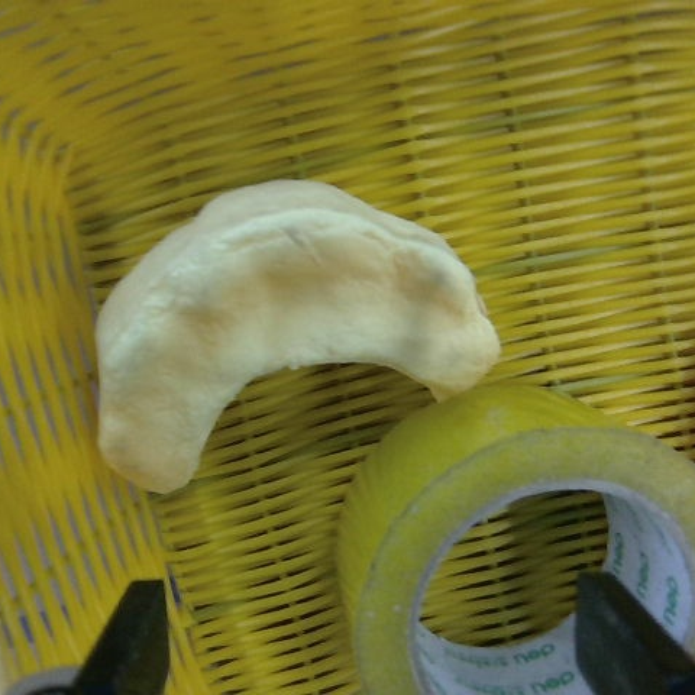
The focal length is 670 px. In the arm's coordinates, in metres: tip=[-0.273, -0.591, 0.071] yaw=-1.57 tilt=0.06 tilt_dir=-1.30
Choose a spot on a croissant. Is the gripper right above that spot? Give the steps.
Croissant: pixel (284, 288)
Where the gripper would land: (354, 544)
Error right in the picture ≈ -0.018 m
Error up in the picture ≈ 0.073 m
Picture right, in the arm's axes = (cos(yaw), sin(yaw)) = (cos(-1.57), sin(-1.57)) = (0.001, -1.000)
Picture up, in the arm's axes = (-sin(yaw), cos(yaw)) = (1.000, 0.001)
Move = error right × picture right + error up × picture up = -0.018 × (0.001, -1.000) + 0.073 × (1.000, 0.001) = (0.073, 0.018) m
Target = tip + move = (-0.273, -0.591) + (0.073, 0.018) = (-0.200, -0.573) m
Distance to move = √(0.073² + 0.018²) = 0.075 m
Lined up (within 0.02 m)? 0.075 ≥ 0.02, so no
